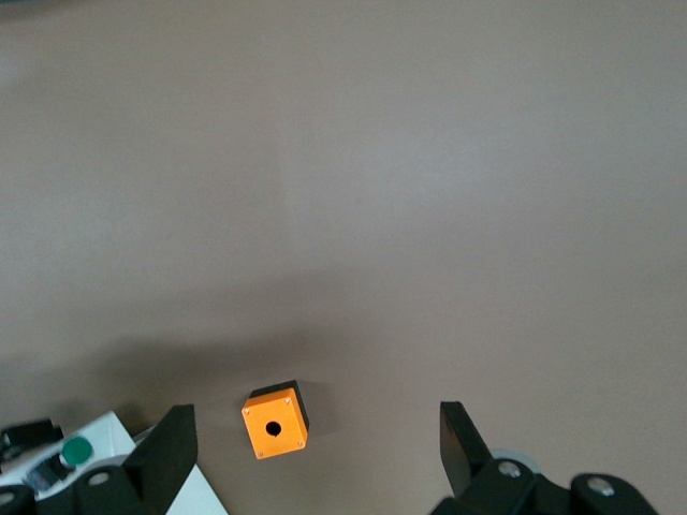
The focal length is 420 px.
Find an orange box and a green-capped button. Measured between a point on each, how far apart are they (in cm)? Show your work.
Orange box: pixel (277, 424), depth ≈ 58.7 cm
Green-capped button: pixel (77, 450), depth ≈ 50.1 cm
Gap across the image ≈ 23.0 cm
Depth gap = 58.7 − 50.1 = 8.6 cm
Straight-line distance = √(gap across the image² + depth gap²) = √(23.0² + 8.6²) = 24.6 cm
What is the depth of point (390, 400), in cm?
63.3
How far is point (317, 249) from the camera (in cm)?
60.9
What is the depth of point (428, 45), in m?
0.571
